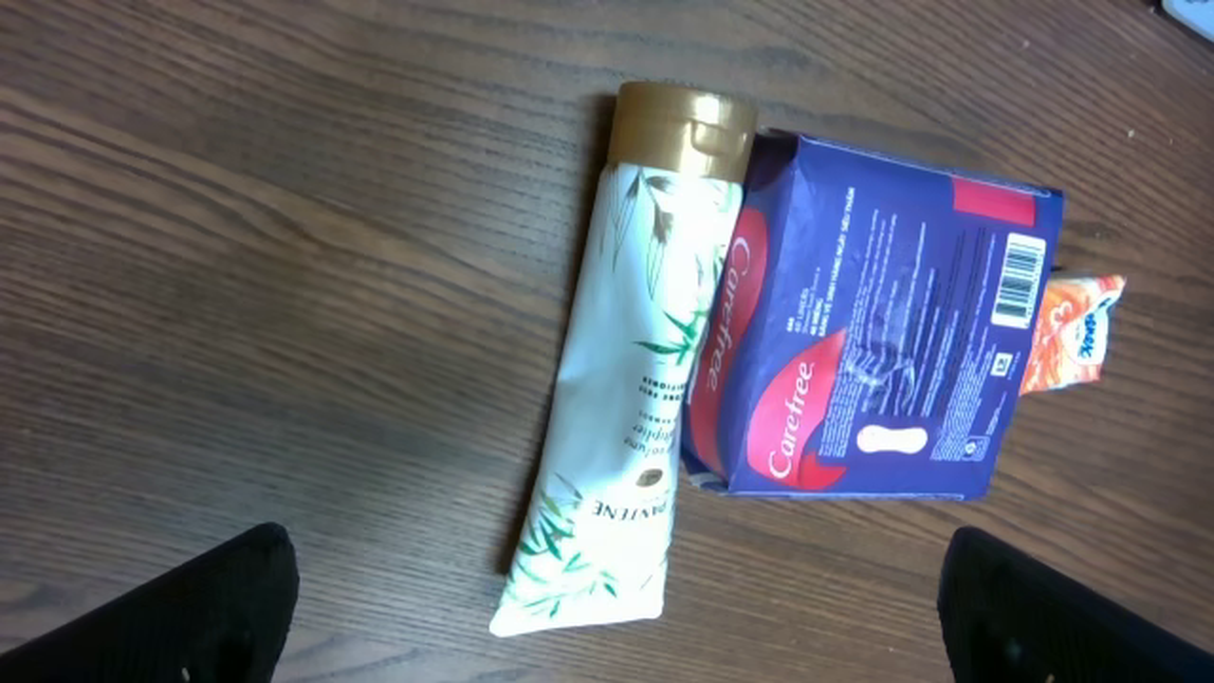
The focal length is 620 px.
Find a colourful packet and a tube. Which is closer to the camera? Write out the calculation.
Colourful packet: at (1082, 296), depth: about 26.1 cm
Tube: at (588, 568), depth: about 23.1 cm
Compare the depths: 23.1 < 26.1
Closer to the camera: tube
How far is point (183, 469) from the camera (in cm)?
21.9
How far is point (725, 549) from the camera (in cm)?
28.1
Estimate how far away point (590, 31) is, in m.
0.220
